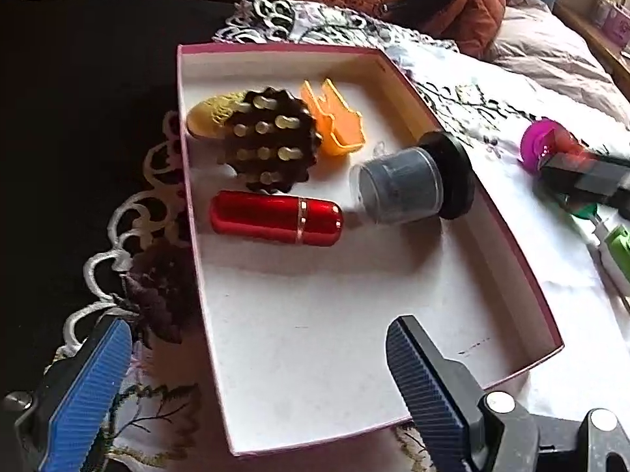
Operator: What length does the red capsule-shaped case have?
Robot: 73 mm
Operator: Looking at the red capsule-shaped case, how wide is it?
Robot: 25 mm
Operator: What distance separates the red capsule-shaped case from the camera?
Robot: 217 mm
